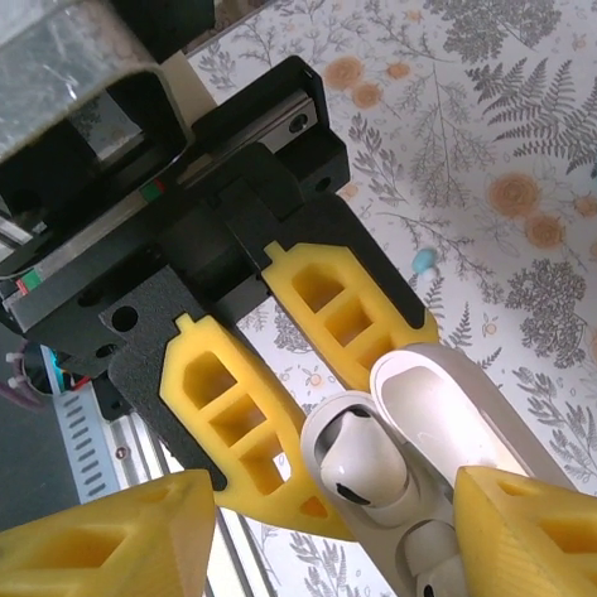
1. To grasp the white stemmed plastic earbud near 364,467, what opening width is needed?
1.4cm.
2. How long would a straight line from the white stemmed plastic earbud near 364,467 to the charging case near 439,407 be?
1.8cm.
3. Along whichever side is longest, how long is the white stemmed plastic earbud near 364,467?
2.1cm.
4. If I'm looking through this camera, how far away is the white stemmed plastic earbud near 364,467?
9.2cm.
